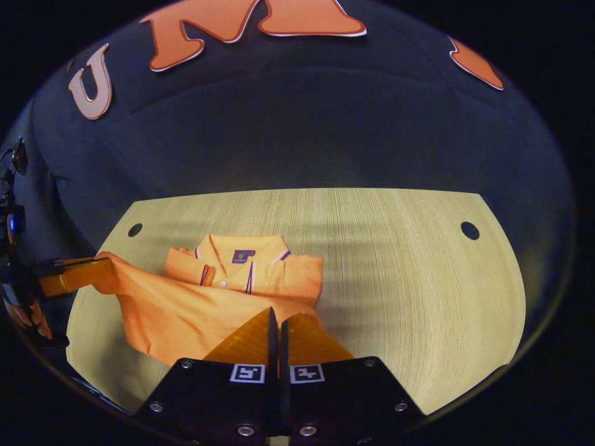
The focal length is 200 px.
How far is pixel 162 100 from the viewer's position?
0.238m

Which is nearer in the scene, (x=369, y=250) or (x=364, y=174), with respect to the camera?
(x=369, y=250)

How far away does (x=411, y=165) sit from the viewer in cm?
34.9

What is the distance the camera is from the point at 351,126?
0.297 m

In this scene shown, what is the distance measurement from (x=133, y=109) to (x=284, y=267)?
47.9 centimetres

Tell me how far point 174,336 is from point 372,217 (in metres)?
0.394

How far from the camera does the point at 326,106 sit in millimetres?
268

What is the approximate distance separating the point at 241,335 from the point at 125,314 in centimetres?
23.3

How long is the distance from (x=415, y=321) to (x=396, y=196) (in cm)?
29.8

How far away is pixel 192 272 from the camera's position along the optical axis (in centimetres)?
29.8

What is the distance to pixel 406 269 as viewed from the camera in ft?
0.895

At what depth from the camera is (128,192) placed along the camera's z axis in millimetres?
444

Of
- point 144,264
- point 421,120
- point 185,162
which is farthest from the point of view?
point 185,162

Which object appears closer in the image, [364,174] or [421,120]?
[421,120]

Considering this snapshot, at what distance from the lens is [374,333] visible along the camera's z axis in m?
0.208

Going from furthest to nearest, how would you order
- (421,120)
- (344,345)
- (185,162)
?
(185,162) → (421,120) → (344,345)

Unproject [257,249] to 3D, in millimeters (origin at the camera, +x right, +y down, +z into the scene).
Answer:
(-69, 53, 337)

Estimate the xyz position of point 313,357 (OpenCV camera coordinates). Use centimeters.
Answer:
(1.1, 7.6, 7.8)

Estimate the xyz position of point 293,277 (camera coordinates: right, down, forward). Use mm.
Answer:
(-5, 89, 274)

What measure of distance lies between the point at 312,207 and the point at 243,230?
145 mm

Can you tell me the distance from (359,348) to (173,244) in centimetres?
39.9

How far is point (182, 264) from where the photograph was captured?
30.8 cm
